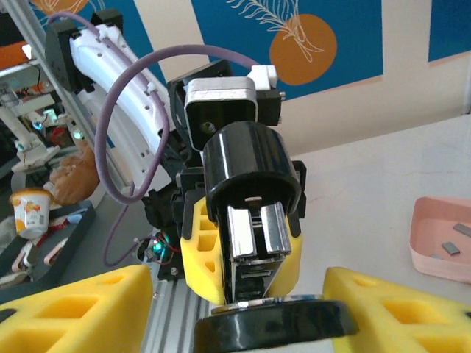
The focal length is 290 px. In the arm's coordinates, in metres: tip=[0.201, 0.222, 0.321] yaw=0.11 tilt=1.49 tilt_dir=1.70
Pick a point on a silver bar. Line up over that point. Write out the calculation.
Silver bar: pixel (272, 213)
Spot straight below the gripper: below the image
Error right in the image: about 0.015 m
Error up in the image: about 0.023 m
Image right, in the arm's axes = (cos(yaw), sin(yaw)) = (cos(0.11), sin(0.11)) = (0.994, 0.110)
Image up, in the arm's axes = (-sin(yaw), cos(yaw)) = (-0.110, 0.994)
Move = error right * image right + error up * image up = 0.015 * (0.994, 0.110) + 0.023 * (-0.110, 0.994) = (0.012, 0.025) m
Target = tip + move = (0.201, 0.222) + (0.012, 0.025) = (0.213, 0.247) m
Distance to move = sqrt(0.012^2 + 0.025^2) = 0.028 m
Lined up before moving (within 0.02 m)? 0.028 >= 0.02, so no
